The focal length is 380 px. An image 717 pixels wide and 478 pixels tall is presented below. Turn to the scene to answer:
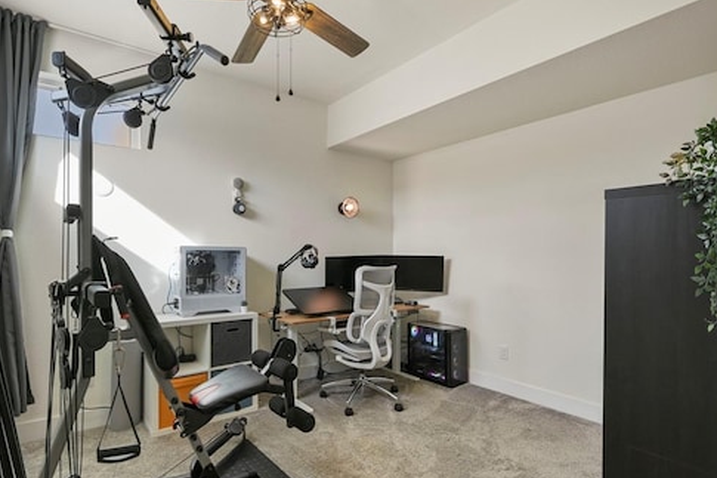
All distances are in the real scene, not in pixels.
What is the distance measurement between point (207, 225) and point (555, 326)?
3.22m

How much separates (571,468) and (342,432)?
1450 millimetres

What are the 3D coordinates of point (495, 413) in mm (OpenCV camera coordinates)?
(1113, 1448, 3182)

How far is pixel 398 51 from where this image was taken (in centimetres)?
316

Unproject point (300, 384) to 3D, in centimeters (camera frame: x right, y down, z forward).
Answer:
(-60, 146, 372)

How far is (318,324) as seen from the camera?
357 centimetres

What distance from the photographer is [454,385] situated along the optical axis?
379 cm

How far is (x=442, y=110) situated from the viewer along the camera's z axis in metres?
3.22

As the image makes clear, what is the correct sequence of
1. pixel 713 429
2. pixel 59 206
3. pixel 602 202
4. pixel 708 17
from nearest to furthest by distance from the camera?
1. pixel 713 429
2. pixel 708 17
3. pixel 59 206
4. pixel 602 202

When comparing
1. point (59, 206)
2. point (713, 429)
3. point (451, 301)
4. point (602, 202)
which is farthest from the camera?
point (451, 301)

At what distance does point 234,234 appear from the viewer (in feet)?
11.6

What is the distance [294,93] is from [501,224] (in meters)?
2.44

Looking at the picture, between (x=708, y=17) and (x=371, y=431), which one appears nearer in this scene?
(x=708, y=17)

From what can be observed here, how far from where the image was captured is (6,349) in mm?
2243

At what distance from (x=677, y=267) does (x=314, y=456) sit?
211 cm

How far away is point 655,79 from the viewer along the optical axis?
2.83 metres

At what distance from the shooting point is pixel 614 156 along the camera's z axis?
3.20 meters

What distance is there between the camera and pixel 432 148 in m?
4.43

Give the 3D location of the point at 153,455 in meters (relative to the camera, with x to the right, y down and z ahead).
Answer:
(-1.34, 1.40, 2.30)

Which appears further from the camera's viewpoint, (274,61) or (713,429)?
(274,61)

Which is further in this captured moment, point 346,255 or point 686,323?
point 346,255

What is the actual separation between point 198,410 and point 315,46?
8.89 feet

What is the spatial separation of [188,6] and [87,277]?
199 centimetres
